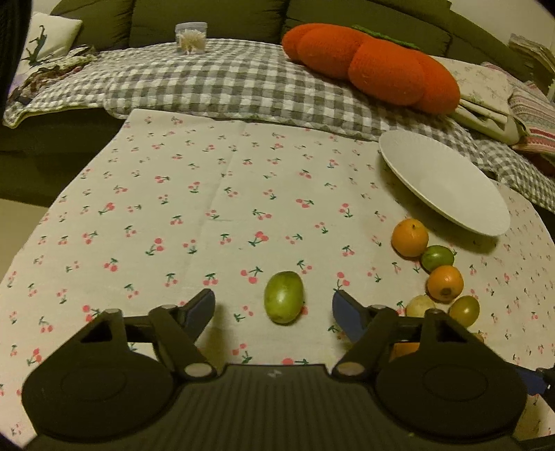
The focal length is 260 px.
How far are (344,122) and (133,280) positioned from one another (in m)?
0.335

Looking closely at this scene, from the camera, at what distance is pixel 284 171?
0.921 feet

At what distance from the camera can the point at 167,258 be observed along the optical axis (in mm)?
190

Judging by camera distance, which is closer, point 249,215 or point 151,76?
point 249,215

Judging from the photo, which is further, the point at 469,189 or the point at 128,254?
the point at 469,189

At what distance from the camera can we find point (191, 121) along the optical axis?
0.335 meters

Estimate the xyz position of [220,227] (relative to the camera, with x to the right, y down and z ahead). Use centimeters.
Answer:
(-4.6, -0.5, 21.8)

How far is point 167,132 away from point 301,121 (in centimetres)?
19.1

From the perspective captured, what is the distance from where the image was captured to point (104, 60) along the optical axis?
0.522 metres

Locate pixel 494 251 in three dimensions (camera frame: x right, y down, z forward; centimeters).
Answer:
(28.6, 2.4, 24.4)

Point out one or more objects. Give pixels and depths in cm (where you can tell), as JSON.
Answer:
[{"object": "small clear container", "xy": [190, 37]}, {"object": "round table", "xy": [207, 194], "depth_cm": 24.2}, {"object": "green oval fruit", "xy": [283, 297], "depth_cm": 16.1}]

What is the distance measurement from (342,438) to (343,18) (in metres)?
0.951

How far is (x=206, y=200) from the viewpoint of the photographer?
23.7cm

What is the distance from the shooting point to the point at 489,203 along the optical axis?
0.881 ft

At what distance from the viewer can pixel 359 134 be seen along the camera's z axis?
345 mm

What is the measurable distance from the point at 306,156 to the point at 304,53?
0.206 metres

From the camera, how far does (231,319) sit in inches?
6.53

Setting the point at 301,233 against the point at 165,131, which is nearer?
the point at 301,233
